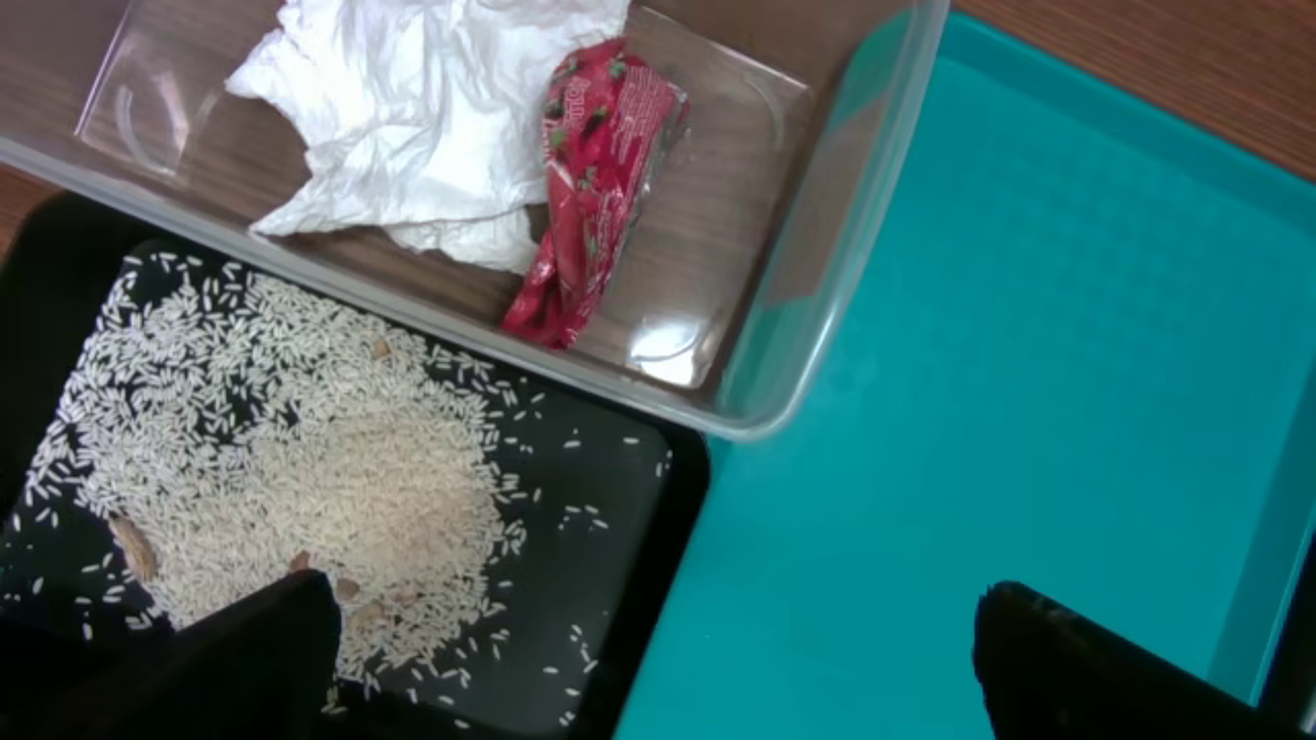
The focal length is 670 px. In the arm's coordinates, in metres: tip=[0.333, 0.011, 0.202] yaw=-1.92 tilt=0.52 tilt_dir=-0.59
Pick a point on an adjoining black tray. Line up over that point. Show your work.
Adjoining black tray: at (591, 574)
Spot straight below the gripper: (595, 466)
Offset right in the image: about -0.002 m
Offset up in the image: about -0.048 m
Image right, in the arm's axes = (cos(yaw), sin(yaw)) = (cos(-1.92), sin(-1.92)) = (-0.342, -0.940)
Image up, in the arm's axes = (-sin(yaw), cos(yaw)) = (0.940, -0.342)
Move = offset right * image right + offset up * image up = -0.002 * (-0.342, -0.940) + (-0.048) * (0.940, -0.342) = (-0.044, 0.018) m
New position = tip + move = (0.333, 0.011) + (-0.044, 0.018) = (0.289, 0.029) m
Distance to move = sqrt((-0.044)^2 + 0.018^2) = 0.048 m
Lined up before the move (within 0.02 m)? 0.048 >= 0.02, so no
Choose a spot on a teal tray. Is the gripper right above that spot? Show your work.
Teal tray: at (1049, 438)
Spot straight below the gripper: (595, 466)
Offset right in the image: about 0.222 m
Offset up in the image: about 0.014 m
Image right, in the arm's axes = (cos(yaw), sin(yaw)) = (cos(-1.92), sin(-1.92)) = (-0.342, -0.940)
Image up, in the arm's axes = (-sin(yaw), cos(yaw)) = (0.940, -0.342)
Move = offset right * image right + offset up * image up = 0.222 * (-0.342, -0.940) + 0.014 * (0.940, -0.342) = (-0.063, -0.213) m
New position = tip + move = (0.333, 0.011) + (-0.063, -0.213) = (0.270, -0.202) m
Distance to move = sqrt((-0.063)^2 + (-0.213)^2) = 0.222 m
Lined up (within 0.02 m)? 0.222 >= 0.02, so no
